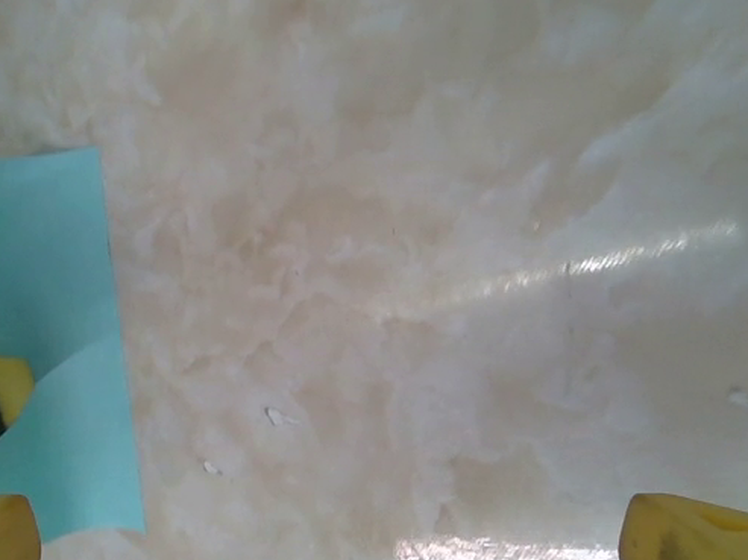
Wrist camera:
The forward offset of the paper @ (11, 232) from the gripper's fingertips along the approach axis is 24.0 cm.
To grasp the paper, the jaws have to slide left.
